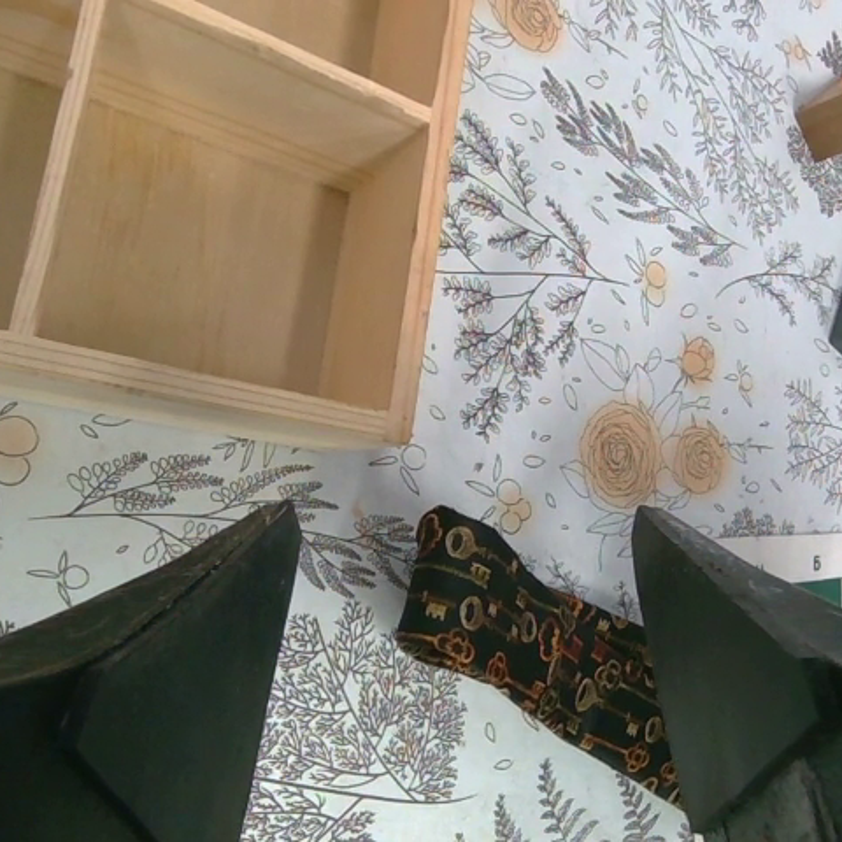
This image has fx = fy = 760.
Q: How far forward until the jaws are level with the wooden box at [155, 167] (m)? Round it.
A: 0.10 m
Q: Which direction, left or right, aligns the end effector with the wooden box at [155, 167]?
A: left
